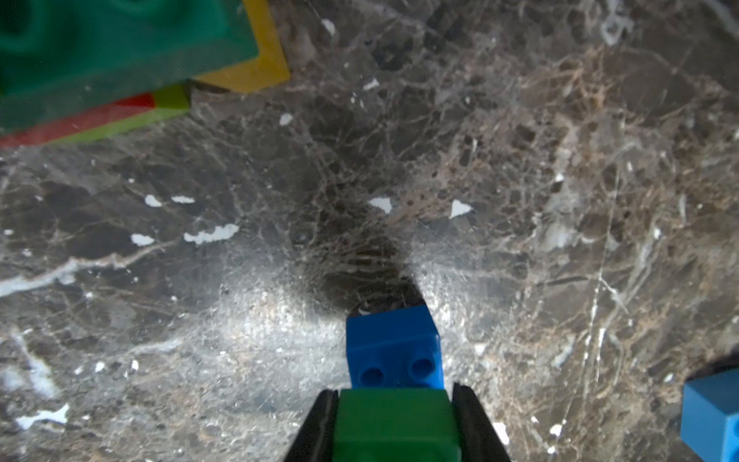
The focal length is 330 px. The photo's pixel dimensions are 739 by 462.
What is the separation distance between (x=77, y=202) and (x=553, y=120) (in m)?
0.160

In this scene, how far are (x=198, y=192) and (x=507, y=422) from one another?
0.153m

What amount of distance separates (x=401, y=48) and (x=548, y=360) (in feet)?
0.429

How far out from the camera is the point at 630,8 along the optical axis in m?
0.101

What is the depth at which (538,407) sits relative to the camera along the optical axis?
145mm

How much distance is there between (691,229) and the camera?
0.412ft

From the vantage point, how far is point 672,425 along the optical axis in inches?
6.08

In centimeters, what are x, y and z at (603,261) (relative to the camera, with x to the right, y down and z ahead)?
(9.4, 1.1, 12.7)

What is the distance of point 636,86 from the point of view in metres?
0.108

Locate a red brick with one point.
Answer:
[81,121]

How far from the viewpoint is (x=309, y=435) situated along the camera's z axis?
76 millimetres

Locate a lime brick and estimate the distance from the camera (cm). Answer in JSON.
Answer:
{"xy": [171, 98], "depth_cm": 9.3}

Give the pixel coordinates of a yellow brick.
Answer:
(264,58)

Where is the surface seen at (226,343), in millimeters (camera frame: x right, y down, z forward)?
(-52, 39, 127)

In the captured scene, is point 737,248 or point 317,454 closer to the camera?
point 317,454

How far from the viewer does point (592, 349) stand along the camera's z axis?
0.454 feet

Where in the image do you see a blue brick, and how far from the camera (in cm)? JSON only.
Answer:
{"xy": [394, 348], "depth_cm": 10.8}

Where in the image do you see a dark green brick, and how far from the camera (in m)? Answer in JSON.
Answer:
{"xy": [96, 8], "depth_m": 0.044}

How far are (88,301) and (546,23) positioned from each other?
17.7cm

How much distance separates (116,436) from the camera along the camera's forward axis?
5.31 inches
